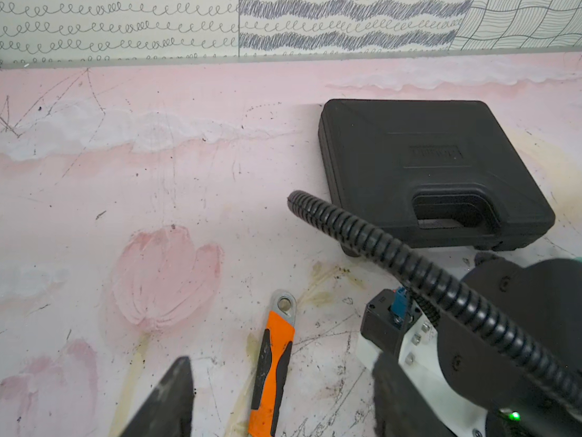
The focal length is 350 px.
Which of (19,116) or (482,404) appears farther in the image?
(19,116)

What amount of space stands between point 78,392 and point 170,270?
0.392 feet

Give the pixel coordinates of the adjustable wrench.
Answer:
(269, 409)

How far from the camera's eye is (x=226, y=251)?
1.292 feet

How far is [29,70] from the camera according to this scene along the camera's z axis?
0.492m

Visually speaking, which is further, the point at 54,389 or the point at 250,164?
the point at 250,164

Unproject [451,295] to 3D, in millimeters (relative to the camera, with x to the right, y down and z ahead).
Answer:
(47, 21, 109)

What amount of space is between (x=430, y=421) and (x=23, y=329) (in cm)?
37.9

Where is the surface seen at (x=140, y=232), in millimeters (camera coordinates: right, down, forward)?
(-167, 13, 392)

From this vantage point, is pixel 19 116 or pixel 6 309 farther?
pixel 19 116

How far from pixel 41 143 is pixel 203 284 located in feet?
0.911

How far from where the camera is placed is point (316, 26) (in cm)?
57.4

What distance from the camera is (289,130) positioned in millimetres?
495

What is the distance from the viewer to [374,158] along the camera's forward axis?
0.399m

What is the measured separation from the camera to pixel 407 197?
37.7cm

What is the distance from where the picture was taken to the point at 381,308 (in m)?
0.256

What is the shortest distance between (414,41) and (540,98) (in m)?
0.234

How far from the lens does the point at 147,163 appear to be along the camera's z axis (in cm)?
43.9
